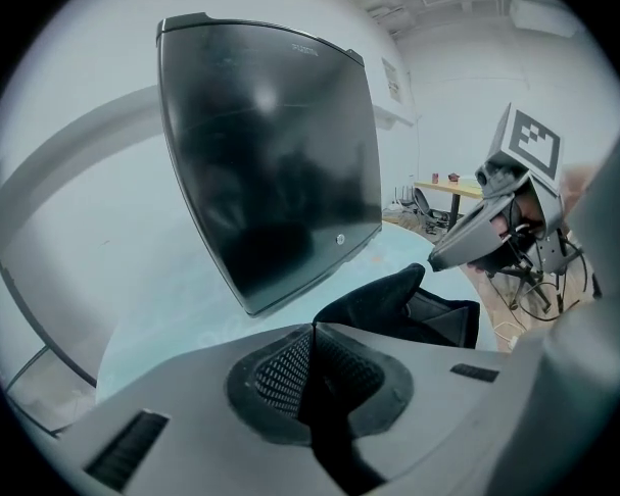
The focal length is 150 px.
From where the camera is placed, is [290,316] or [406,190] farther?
[406,190]

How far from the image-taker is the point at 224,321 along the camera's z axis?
0.865ft

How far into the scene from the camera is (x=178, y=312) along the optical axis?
0.300 metres

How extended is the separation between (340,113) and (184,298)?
56.2 centimetres

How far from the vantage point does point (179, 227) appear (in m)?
0.587

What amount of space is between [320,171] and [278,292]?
0.205 metres

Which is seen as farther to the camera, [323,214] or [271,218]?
[323,214]

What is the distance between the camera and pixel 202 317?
0.279 m

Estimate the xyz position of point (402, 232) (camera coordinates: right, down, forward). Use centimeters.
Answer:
(27.6, -4.7, 41.3)

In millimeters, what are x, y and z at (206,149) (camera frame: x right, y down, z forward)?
(-112, -106, 132)

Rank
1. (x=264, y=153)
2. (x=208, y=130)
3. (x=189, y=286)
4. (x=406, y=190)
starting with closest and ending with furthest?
1. (x=208, y=130)
2. (x=264, y=153)
3. (x=189, y=286)
4. (x=406, y=190)

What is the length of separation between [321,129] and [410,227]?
1813 millimetres

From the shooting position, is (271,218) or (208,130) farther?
(271,218)

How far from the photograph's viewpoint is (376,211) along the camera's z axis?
37.1 cm

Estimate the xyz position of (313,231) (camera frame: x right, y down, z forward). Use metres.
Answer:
(0.005, -0.028, 0.251)

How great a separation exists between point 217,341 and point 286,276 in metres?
0.177

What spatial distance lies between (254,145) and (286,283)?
20.4 cm

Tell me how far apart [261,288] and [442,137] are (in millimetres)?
2804

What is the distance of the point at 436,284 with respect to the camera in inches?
9.23

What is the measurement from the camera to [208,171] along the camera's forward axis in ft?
0.464

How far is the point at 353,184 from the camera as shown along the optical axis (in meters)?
0.285

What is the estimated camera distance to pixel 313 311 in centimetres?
25.4

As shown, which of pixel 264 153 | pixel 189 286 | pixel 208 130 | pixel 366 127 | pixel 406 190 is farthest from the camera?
pixel 406 190
